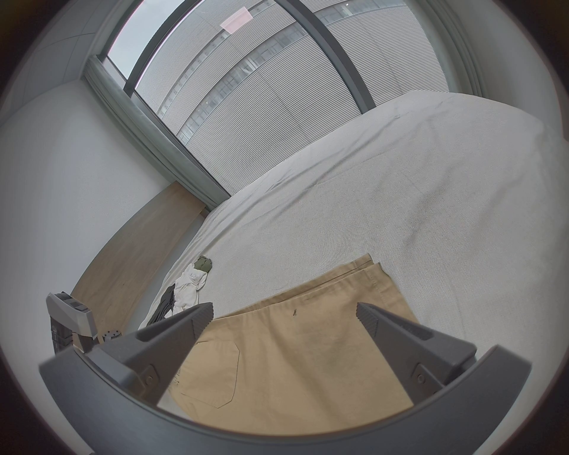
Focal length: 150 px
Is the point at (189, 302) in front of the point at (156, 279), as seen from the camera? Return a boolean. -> true
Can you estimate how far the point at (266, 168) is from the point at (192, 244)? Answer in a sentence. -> That's roughly 82.8 centimetres.
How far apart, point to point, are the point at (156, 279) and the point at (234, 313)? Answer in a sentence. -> That's roughly 95.0 centimetres.
